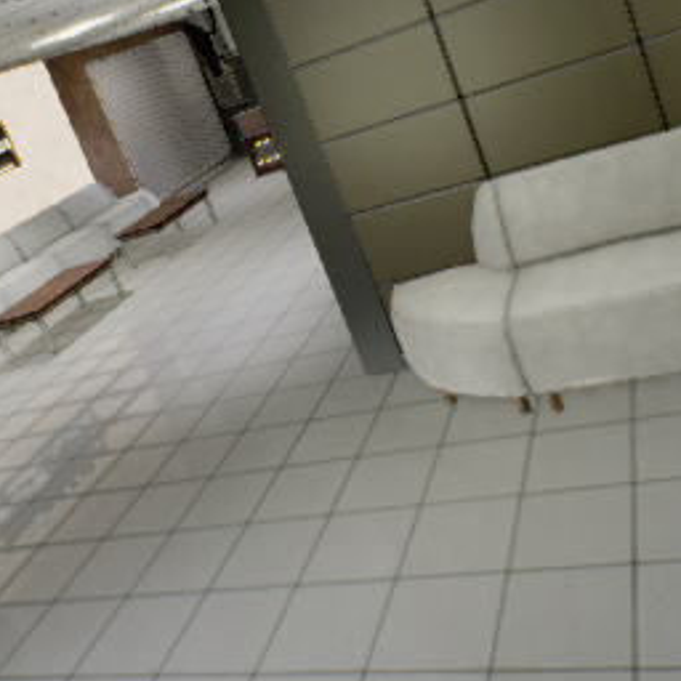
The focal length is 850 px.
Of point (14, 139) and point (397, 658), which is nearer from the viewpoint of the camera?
point (397, 658)

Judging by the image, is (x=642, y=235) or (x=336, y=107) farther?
(x=336, y=107)

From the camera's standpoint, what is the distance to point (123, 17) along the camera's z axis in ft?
36.3

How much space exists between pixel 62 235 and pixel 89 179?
1.65 metres

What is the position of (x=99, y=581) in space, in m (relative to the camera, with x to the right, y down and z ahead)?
(-1.31, 1.25, 4.84)

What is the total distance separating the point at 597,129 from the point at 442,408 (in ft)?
6.00

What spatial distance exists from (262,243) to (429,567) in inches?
275

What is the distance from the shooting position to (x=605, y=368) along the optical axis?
14.6 ft

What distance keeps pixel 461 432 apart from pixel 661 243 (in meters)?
1.46

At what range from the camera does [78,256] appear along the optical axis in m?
12.1

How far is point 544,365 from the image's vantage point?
4.54 metres

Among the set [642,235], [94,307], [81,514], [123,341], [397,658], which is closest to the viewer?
[397,658]

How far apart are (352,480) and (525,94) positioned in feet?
7.71

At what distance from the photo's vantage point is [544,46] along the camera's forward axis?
4583 mm

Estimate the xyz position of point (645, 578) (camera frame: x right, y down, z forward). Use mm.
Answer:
(1124, 843, 3483)

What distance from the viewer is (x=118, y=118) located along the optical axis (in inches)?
579

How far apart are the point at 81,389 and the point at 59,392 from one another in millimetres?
294

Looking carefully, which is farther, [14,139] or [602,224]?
[14,139]

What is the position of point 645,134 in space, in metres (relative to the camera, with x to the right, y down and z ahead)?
(1.67, -1.16, 4.66)

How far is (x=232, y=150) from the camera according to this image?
1851cm

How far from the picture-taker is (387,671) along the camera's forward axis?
11.6 ft

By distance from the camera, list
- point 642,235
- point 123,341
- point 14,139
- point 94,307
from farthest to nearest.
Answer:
point 14,139 > point 94,307 > point 123,341 > point 642,235

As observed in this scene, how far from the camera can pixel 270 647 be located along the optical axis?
12.8ft
